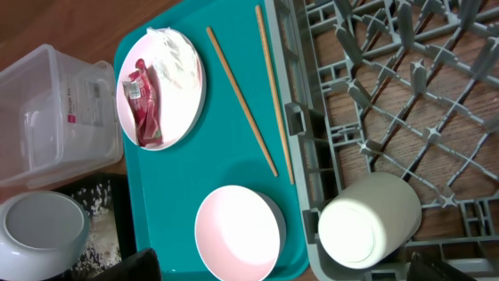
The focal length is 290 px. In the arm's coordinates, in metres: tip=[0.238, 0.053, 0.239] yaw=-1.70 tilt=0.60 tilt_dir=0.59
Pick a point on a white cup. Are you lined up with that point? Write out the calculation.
White cup: at (371, 218)
Going straight down, the gripper lands at: (356, 207)
Error right in the picture ≈ 0.011 m
Error up in the picture ≈ -0.007 m
Picture right, in the arm's axes = (cos(yaw), sin(yaw)) = (cos(-1.70), sin(-1.70)) = (-0.129, -0.992)
Picture up, in the arm's axes = (-sin(yaw), cos(yaw)) = (0.992, -0.129)
Move = error right · picture right + error up · picture up = 0.011 · (-0.129, -0.992) + (-0.007) · (0.992, -0.129) = (-0.008, -0.010) m
New position = tip + move = (0.238, 0.053) + (-0.008, -0.010) = (0.230, 0.043) m
Distance to move = √((-0.008)² + (-0.010)²) = 0.013 m
Lined up (within 0.02 m)? 0.013 < 0.02, so yes
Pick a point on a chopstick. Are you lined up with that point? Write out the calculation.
Chopstick: at (208, 29)
Going straight down, the gripper lands at: (356, 207)
Error right in the picture ≈ -0.232 m
Error up in the picture ≈ 0.226 m
Picture right, in the arm's axes = (cos(yaw), sin(yaw)) = (cos(-1.70), sin(-1.70)) = (-0.129, -0.992)
Picture up, in the arm's axes = (-sin(yaw), cos(yaw)) = (0.992, -0.129)
Move = error right · picture right + error up · picture up = -0.232 · (-0.129, -0.992) + 0.226 · (0.992, -0.129) = (0.254, 0.201) m
New position = tip + move = (0.238, 0.053) + (0.254, 0.201) = (0.492, 0.254) m
Distance to move = √(0.254² + 0.201²) = 0.324 m
Lined up (within 0.02 m)? 0.324 ≥ 0.02, so no
